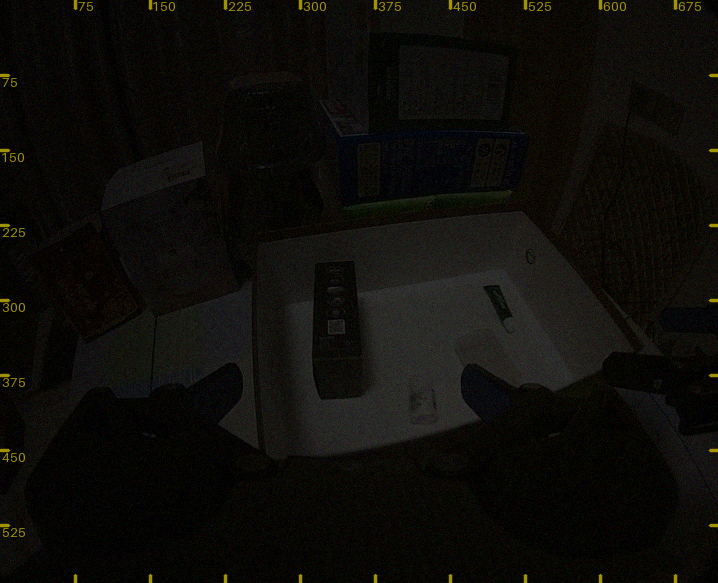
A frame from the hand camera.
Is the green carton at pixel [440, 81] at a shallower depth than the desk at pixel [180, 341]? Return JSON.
{"value": true}
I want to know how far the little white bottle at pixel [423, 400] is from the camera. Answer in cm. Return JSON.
{"value_cm": 30.9}
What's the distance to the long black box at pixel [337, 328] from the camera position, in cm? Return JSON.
{"value_cm": 30.5}
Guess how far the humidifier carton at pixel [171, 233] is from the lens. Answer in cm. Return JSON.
{"value_cm": 34.8}
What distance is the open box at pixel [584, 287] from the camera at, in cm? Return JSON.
{"value_cm": 30.6}
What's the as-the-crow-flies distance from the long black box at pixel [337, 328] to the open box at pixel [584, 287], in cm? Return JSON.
{"value_cm": 27.1}
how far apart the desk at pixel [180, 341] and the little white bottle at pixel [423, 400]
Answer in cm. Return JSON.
{"value_cm": 30.5}
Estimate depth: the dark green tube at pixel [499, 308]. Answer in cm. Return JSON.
{"value_cm": 41.2}
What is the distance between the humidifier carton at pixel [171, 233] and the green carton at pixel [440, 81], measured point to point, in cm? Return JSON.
{"value_cm": 36.4}
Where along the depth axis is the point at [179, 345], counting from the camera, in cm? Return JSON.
{"value_cm": 38.4}
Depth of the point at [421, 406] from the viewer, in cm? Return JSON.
{"value_cm": 30.6}
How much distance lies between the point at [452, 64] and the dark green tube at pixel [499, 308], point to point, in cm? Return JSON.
{"value_cm": 31.5}
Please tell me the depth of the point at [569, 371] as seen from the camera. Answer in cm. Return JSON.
{"value_cm": 33.8}
